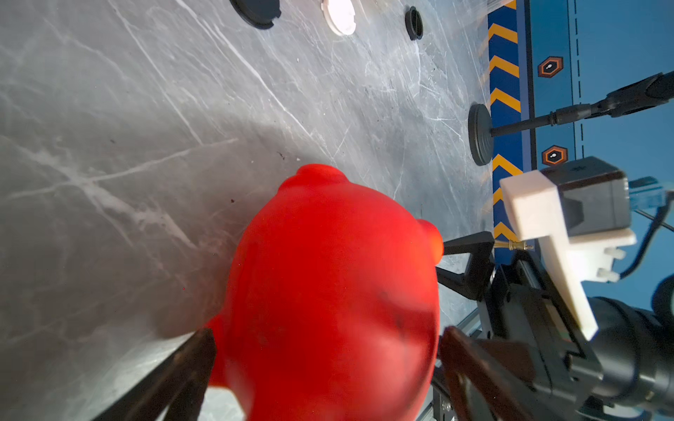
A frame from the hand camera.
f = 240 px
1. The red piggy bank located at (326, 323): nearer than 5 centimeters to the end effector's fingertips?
yep
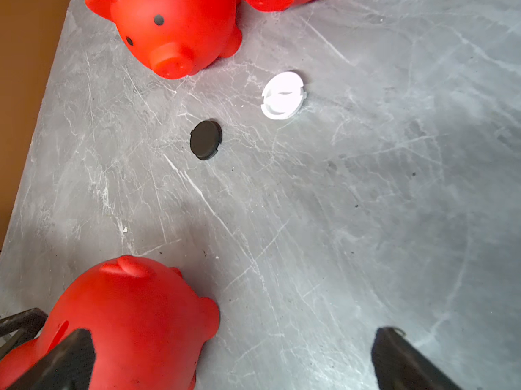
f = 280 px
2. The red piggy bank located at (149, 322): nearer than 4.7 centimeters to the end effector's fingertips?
nope
